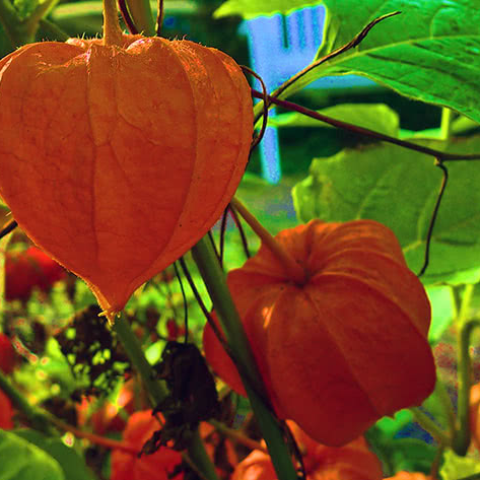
Do you know how wide the brown woody stem at column 271, row 244 is? [millimeters] Format: JSON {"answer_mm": 2}
Depth of the thin twig at column 334, row 53 from the viewer? [millimeters] Format: JSON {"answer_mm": 219}
Which of the orange lantern husk at column 115, row 151 and the brown woody stem at column 271, row 244 is the camera farther from? Format: JSON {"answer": "brown woody stem"}
